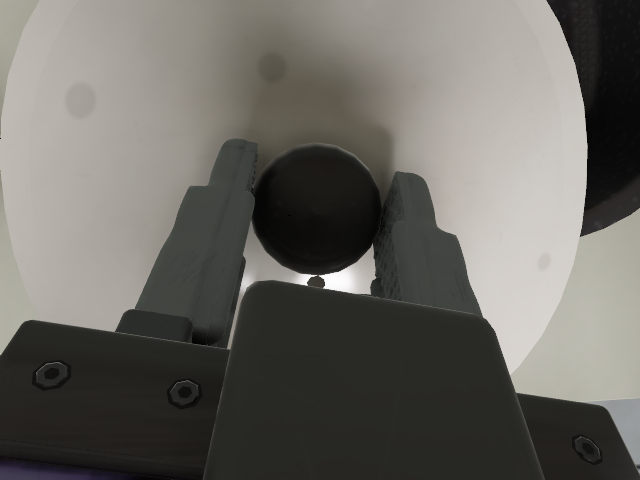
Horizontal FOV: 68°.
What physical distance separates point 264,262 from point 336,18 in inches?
3.59

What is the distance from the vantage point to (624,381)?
0.51 m

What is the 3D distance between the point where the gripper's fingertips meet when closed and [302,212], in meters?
0.02

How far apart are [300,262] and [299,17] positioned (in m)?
0.09

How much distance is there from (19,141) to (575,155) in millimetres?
223

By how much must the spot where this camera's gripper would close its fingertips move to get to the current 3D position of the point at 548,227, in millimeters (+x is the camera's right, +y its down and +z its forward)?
(97, 10, 45)

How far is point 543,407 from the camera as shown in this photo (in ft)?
0.26

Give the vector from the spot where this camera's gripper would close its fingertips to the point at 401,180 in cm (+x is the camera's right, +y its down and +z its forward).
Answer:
(2.5, -0.3, -1.1)

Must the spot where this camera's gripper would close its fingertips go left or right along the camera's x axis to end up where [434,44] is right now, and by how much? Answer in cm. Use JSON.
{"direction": "right", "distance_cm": 4.2}

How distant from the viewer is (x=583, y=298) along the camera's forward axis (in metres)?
0.49

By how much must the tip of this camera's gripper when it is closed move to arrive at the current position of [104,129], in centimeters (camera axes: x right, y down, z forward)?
(-7.8, -2.4, 1.6)

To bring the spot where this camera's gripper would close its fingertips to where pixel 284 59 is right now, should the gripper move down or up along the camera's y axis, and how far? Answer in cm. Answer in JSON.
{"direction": "up", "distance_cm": 4.7}

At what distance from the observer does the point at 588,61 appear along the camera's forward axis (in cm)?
36.3

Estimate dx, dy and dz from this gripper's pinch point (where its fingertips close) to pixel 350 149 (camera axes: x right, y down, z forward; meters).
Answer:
(0.011, -0.017, 0.014)

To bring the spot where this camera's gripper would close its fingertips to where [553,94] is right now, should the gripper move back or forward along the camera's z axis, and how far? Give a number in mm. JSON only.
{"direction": "forward", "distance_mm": 37}

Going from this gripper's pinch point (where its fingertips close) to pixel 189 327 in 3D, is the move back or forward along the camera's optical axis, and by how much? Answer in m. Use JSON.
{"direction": "back", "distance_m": 0.071}

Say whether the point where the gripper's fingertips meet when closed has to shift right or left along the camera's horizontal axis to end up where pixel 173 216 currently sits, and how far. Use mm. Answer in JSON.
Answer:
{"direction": "left", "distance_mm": 53}

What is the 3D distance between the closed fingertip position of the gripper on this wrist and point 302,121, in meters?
0.03

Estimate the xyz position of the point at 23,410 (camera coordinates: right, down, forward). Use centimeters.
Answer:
(-3.7, 2.1, 6.0)

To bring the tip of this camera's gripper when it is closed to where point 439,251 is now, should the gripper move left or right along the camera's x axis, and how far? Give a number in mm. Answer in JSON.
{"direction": "right", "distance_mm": 30}
